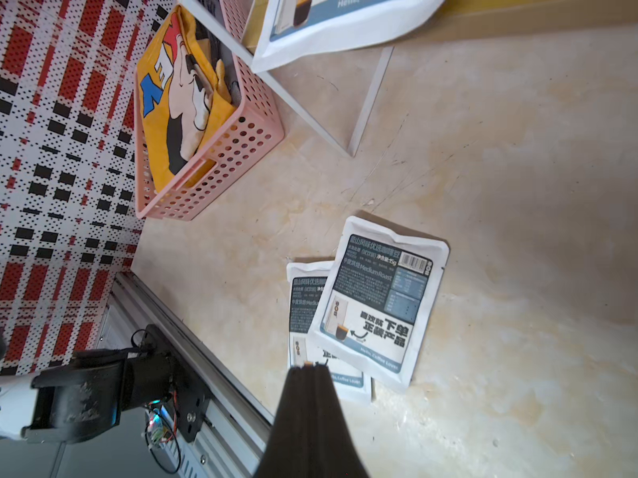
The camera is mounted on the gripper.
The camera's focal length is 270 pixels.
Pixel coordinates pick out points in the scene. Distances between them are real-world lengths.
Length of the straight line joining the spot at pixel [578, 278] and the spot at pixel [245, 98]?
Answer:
0.331 m
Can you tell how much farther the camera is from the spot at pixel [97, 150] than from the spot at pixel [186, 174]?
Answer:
0.165 m
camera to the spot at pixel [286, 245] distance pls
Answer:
0.336 m
